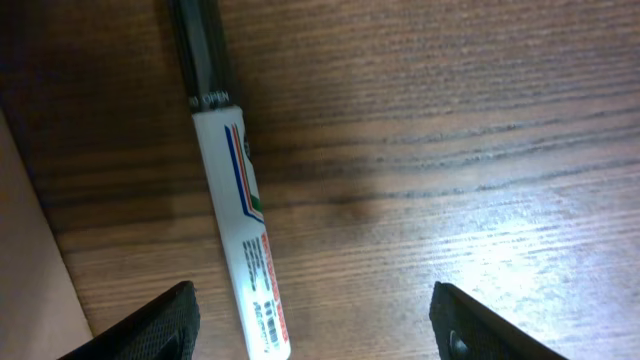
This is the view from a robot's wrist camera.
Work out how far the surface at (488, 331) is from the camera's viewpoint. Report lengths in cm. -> 6.6cm
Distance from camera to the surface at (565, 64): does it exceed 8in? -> no
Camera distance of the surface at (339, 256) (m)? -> 0.124m
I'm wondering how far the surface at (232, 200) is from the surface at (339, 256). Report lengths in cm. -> 4.7cm
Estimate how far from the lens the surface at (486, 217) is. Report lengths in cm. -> 12.1cm
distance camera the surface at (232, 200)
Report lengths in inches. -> 4.0in
